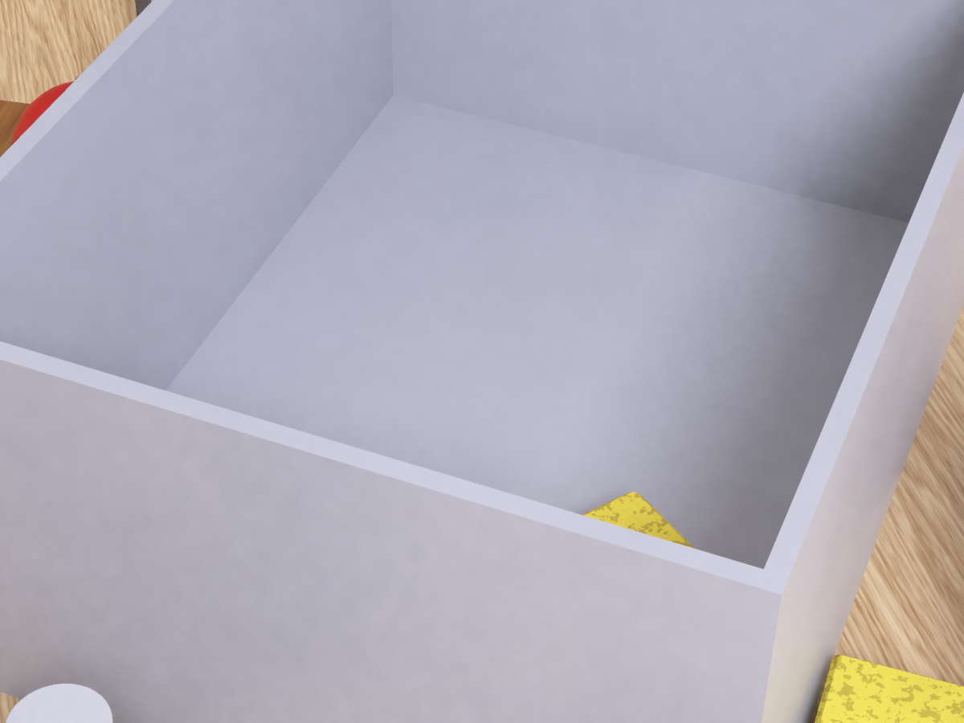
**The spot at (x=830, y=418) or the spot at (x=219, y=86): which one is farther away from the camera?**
spot at (x=219, y=86)

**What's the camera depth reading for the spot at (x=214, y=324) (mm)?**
909

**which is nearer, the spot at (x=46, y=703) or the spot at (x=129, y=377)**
spot at (x=46, y=703)

